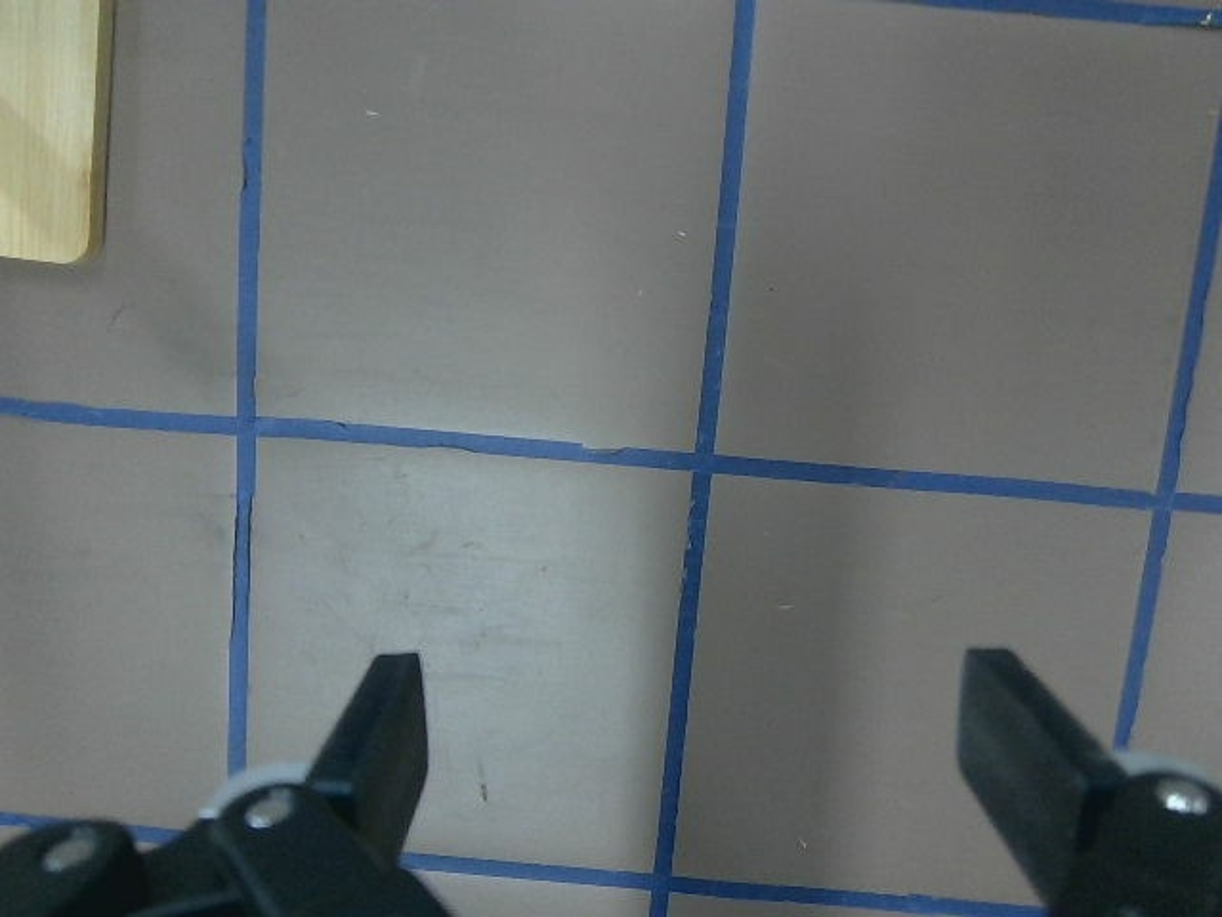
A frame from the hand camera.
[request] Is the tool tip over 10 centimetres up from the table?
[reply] Yes
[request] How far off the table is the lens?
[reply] ~46.0 centimetres
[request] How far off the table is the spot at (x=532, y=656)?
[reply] ~0.0 centimetres
